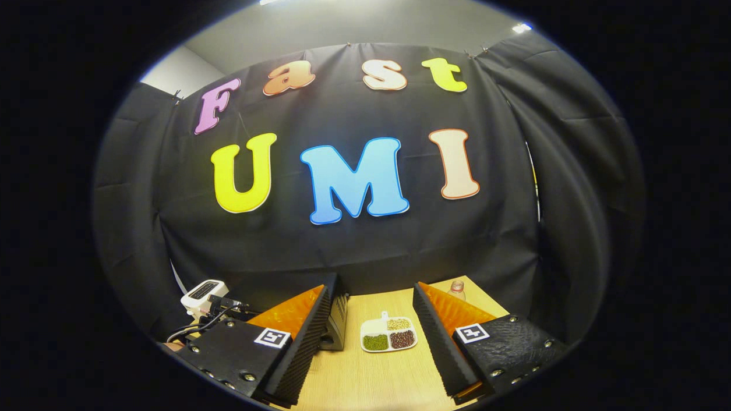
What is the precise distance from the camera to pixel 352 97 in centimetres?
58.7

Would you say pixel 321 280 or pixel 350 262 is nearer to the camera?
pixel 321 280

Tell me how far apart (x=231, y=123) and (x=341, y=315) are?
88.2cm

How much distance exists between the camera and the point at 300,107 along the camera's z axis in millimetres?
572

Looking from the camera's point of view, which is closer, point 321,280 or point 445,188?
point 321,280

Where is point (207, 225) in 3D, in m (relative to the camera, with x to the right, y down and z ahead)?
(-0.635, 0.085, 0.542)

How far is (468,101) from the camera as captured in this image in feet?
1.989

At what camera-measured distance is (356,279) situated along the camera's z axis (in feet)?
2.127

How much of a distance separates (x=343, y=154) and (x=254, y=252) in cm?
53.1

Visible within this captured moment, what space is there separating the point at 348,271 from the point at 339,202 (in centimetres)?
28.9

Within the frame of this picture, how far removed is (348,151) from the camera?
1.975 feet

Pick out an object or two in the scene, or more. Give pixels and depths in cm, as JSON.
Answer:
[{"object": "oven", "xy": [336, 322], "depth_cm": 37.4}]

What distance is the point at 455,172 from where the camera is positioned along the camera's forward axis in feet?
2.053

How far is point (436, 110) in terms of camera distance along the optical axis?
0.609 meters

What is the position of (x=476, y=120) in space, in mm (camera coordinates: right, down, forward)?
(466, -412, 612)

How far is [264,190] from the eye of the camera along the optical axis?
0.581m

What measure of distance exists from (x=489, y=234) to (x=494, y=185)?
231 millimetres
